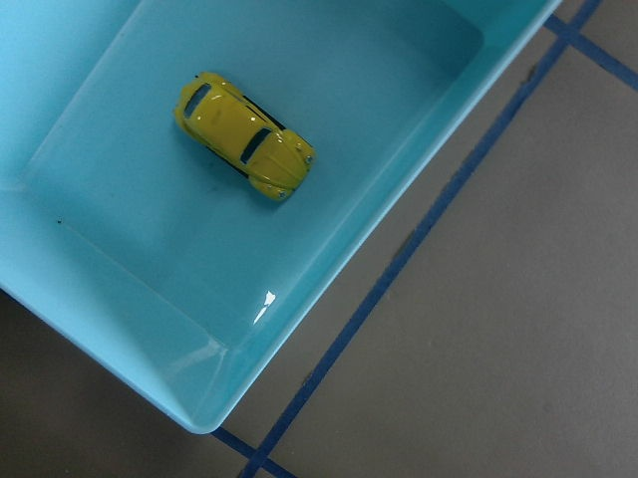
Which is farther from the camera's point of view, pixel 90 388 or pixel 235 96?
pixel 90 388

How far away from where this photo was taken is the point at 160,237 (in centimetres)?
35.8

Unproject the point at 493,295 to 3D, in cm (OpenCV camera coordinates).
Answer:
(13.2, 4.4, 35.1)

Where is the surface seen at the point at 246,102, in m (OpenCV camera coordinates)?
(-0.052, -0.095, 0.324)

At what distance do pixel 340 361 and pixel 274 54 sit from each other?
0.24 m

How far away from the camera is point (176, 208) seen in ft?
1.17

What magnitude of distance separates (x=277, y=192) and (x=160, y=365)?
0.459ft

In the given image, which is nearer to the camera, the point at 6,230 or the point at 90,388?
the point at 6,230

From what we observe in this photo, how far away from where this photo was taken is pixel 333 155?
346 mm

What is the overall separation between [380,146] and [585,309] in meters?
0.20

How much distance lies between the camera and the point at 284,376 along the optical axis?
36.4 centimetres

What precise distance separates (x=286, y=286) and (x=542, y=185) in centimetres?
20.7

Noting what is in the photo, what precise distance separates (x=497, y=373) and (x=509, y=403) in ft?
0.08

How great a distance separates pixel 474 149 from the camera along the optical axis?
342 millimetres

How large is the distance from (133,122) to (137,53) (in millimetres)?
52

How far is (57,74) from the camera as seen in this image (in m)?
0.33

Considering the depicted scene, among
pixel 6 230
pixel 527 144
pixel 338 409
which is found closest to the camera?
pixel 6 230

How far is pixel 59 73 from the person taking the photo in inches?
12.96

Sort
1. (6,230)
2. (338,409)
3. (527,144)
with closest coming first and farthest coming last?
1. (6,230)
2. (527,144)
3. (338,409)

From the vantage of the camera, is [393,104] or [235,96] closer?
[235,96]

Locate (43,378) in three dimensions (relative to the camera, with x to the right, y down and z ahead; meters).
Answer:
(-0.224, 0.115, 0.372)

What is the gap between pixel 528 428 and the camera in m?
0.36

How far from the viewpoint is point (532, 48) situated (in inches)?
13.18
